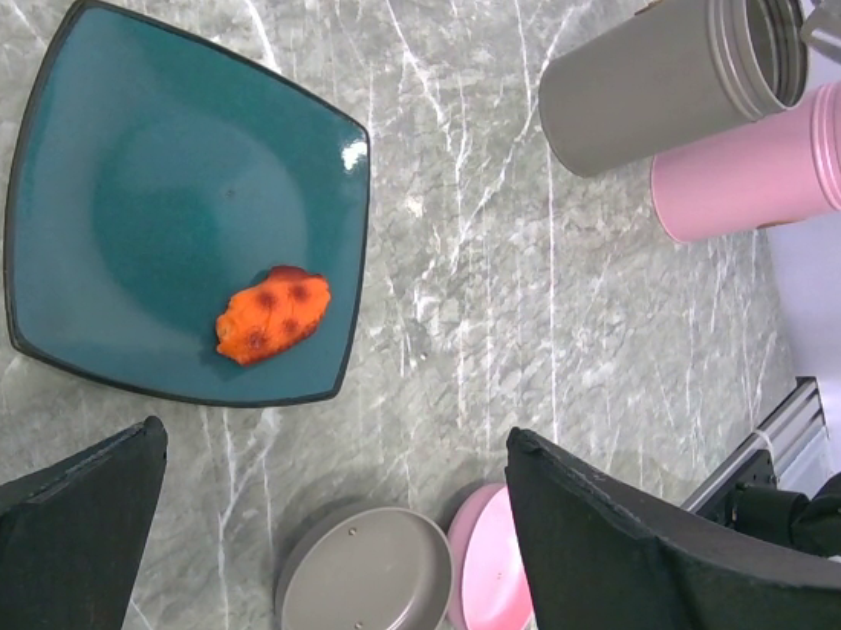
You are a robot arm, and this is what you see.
Give the depth of the pink cup at 776,172 relative to the camera.
(A) 0.244 metres
(B) 0.057 metres
(C) 0.118 metres
(D) 0.503 metres
(D)
Do you think the teal plate at 178,172 or the round pink bowl at 490,607 is closer to the camera?
(A) the teal plate
(B) the round pink bowl
(A)
i wonder if the teal plate at 178,172 is wider than 0.4 metres
(A) Yes
(B) No
(B)
